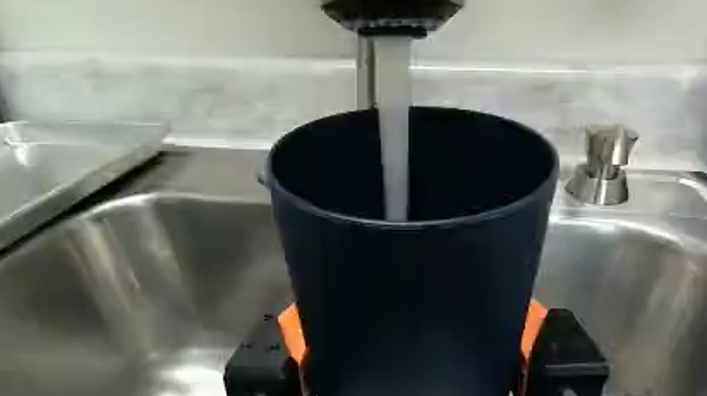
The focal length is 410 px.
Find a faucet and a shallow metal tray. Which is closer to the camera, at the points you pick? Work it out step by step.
Faucet: pixel (598, 180), depth ≈ 35.6 cm
Shallow metal tray: pixel (26, 179), depth ≈ 39.5 cm
Comparison: 35.6 < 39.5
Answer: faucet
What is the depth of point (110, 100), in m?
0.478
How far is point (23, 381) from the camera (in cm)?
30.7
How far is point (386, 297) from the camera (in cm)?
8.7
